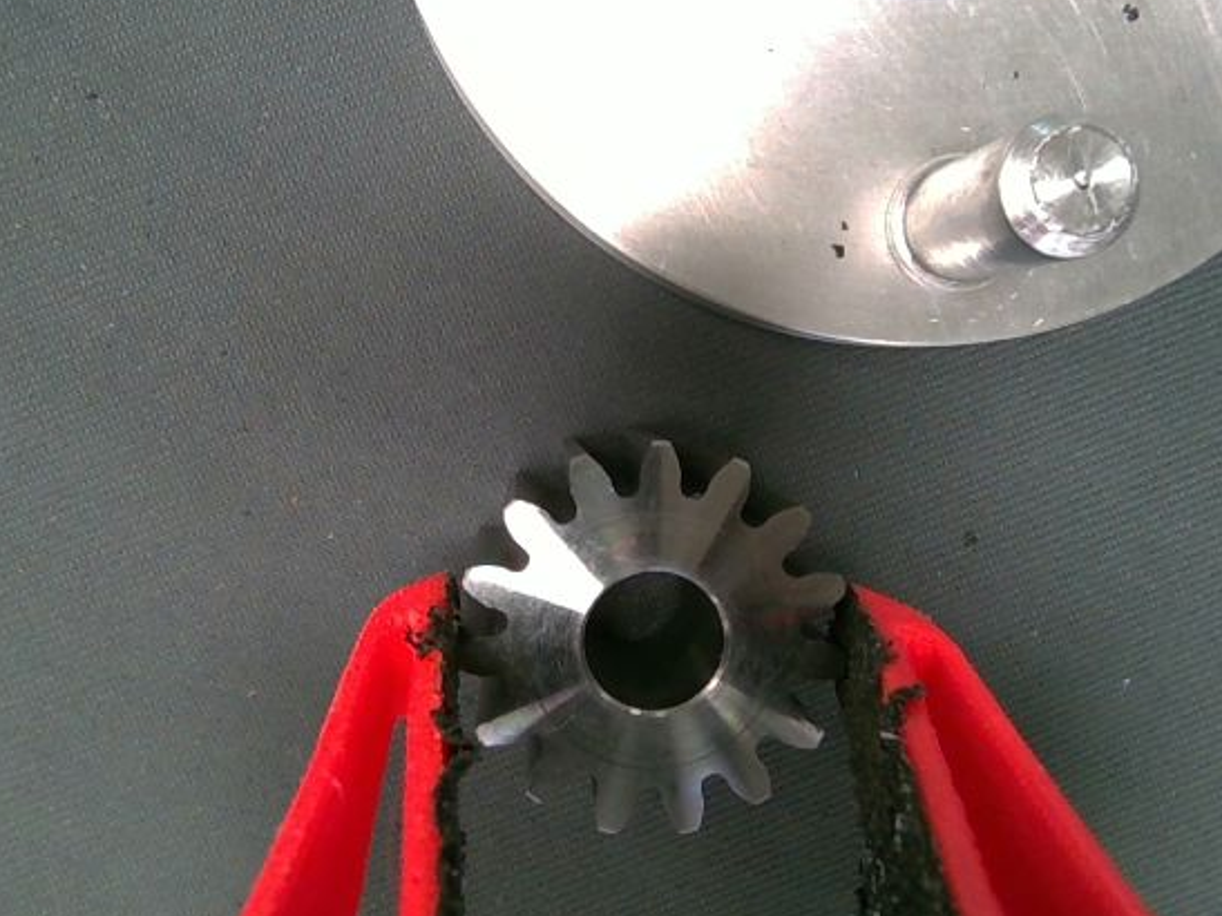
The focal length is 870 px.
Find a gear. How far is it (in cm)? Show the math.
Pixel: (651, 651)
Edges: (653, 443), (653, 789)
Size in the image = 789 − 443 = 346 px
Real size ≈ 3.7 cm
Distance = focal length × real size / size in the image = 870 × 3.7 / 346 = 9.3 cm
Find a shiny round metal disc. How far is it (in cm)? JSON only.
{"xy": [736, 112], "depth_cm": 10.8}
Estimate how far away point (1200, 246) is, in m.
0.111
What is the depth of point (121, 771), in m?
0.112
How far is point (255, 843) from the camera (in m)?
0.113
